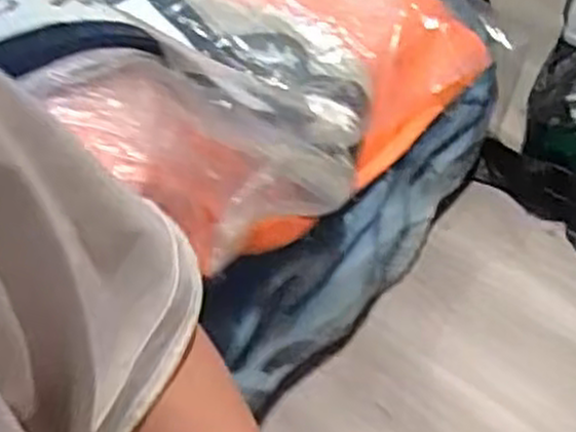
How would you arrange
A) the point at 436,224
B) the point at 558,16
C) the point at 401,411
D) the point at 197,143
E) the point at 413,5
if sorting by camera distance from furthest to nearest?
the point at 558,16 → the point at 436,224 → the point at 401,411 → the point at 413,5 → the point at 197,143

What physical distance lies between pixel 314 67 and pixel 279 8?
0.415 ft

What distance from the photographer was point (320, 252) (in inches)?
49.36

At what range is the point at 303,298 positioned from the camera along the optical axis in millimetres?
1270

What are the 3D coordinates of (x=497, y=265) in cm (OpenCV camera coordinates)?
(40.6, 9.4, 157.5)

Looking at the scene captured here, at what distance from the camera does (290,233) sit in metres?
1.10

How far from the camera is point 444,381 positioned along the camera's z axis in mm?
1448

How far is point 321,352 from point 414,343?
0.17 m

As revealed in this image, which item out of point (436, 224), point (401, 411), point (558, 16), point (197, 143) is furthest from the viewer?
point (558, 16)

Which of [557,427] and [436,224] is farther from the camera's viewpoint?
[436,224]

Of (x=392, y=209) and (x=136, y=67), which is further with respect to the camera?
(x=392, y=209)

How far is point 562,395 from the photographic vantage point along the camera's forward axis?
143.3 centimetres

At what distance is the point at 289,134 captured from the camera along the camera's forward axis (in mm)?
1033

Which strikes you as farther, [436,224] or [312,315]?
[436,224]

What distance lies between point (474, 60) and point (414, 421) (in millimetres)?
617

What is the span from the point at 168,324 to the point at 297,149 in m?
0.68

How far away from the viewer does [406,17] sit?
127.9 cm

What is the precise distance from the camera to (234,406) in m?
0.41

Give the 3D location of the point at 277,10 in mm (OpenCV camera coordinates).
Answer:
(-15, -327, 1287)

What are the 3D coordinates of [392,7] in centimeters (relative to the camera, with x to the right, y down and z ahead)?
(16.9, -33.4, 128.2)

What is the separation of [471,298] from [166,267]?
1249 millimetres

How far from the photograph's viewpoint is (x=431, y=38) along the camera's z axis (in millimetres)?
1285

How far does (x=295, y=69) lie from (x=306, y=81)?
30 mm
